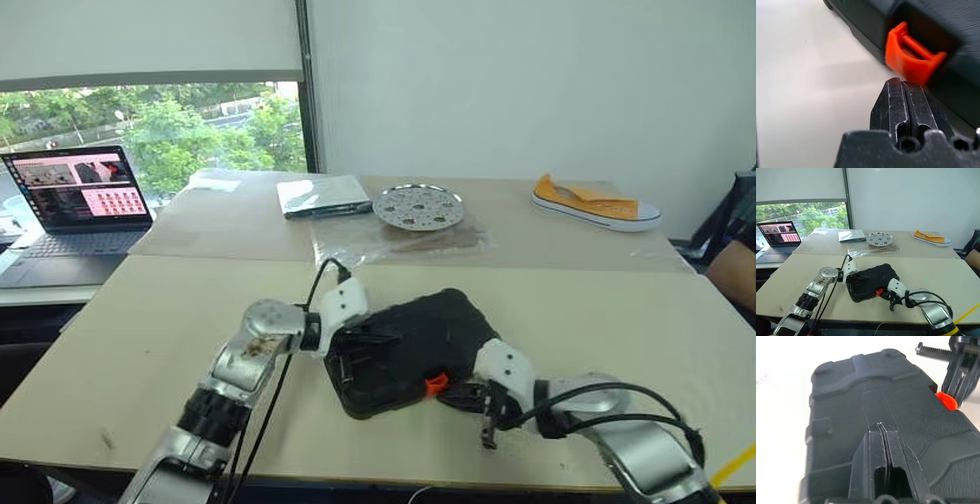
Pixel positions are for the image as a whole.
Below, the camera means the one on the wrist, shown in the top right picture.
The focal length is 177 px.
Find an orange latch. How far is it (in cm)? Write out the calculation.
Position in the image: (912, 57)
Edges: (896, 72), (918, 43)
Apparent span = sqrt((918 - 896)^2 + (72 - 43)^2) = 36 px
Real span ≈ 2.0 cm
Distance from the camera = focal length * real span / apparent span = 177 * 2.0 / 36 = 9.8 cm
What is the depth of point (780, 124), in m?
0.117
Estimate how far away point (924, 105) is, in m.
0.069
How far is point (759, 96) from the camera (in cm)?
12.6
